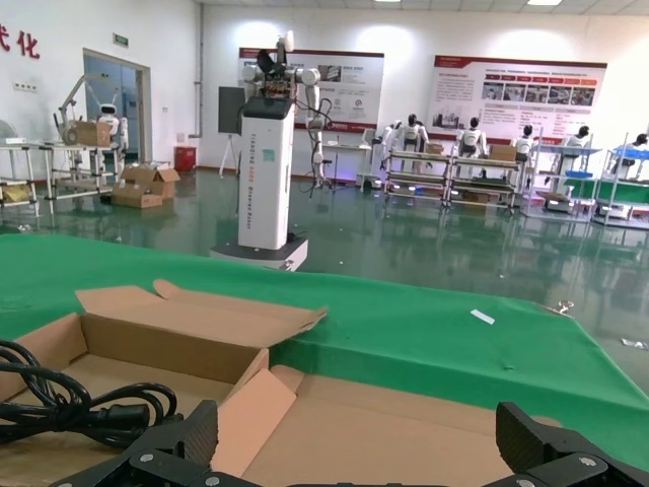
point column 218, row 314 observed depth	0.60 m
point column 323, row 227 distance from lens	4.35 m
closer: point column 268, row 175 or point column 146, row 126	point column 268, row 175
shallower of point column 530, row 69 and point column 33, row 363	point column 33, row 363
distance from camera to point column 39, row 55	4.59 m
